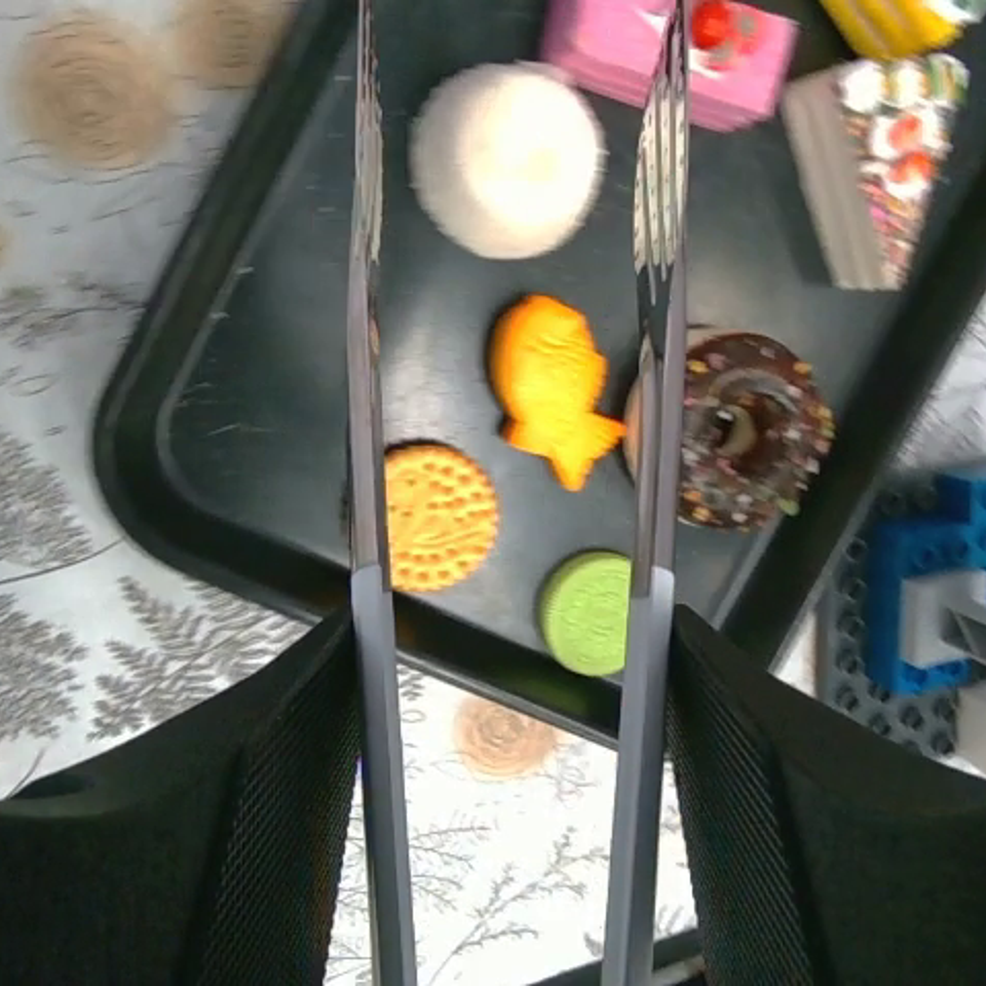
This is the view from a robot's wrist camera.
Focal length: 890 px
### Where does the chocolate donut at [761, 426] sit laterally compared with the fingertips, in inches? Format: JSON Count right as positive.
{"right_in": 3.1}

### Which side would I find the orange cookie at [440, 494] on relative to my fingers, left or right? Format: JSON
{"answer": "left"}

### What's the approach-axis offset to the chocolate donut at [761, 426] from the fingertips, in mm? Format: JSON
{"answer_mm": 129}

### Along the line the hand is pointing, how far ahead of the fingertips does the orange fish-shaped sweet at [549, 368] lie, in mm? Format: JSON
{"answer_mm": 128}

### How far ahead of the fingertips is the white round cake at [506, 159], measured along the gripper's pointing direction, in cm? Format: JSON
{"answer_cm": 15.0}

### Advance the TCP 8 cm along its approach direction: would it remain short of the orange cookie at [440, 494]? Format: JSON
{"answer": true}

